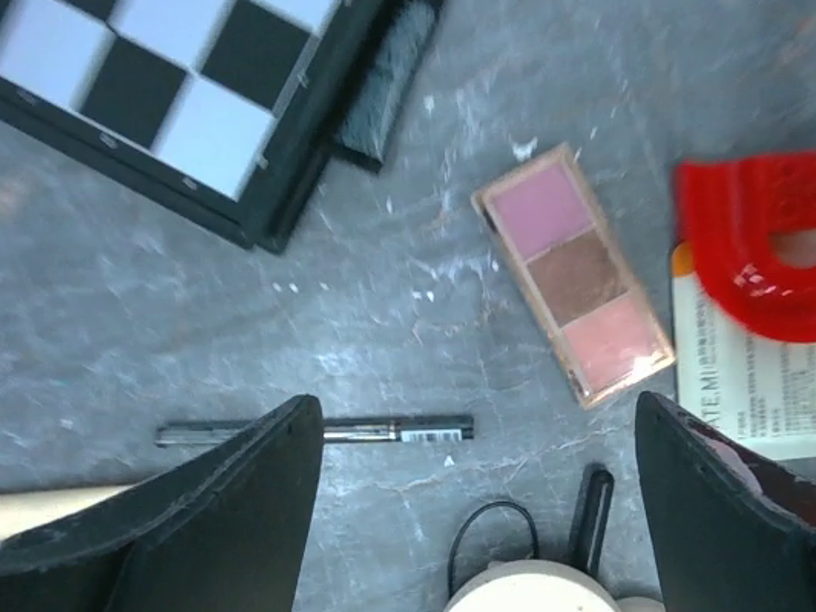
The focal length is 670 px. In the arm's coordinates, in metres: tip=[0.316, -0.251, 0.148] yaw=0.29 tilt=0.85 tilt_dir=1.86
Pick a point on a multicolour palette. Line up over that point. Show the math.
Multicolour palette: at (539, 207)
Going straight down, the gripper lands at: (480, 360)
Error right in the picture ≈ 0.026 m
Error up in the picture ≈ 0.066 m
Picture right, in the arm's axes = (cos(yaw), sin(yaw)) = (cos(0.29), sin(0.29)) = (0.958, 0.286)
Picture up, in the arm's axes = (-sin(yaw), cos(yaw)) = (-0.286, 0.958)
Move = error right × picture right + error up × picture up = 0.026 × (0.958, 0.286) + 0.066 × (-0.286, 0.958) = (0.006, 0.071) m
New position = tip + move = (0.316, -0.251) + (0.006, 0.071) = (0.322, -0.180) m
Length of the move = √(0.006² + 0.071²) = 0.071 m
Already lined up (within 0.02 m)? 0.071 ≥ 0.02, so no
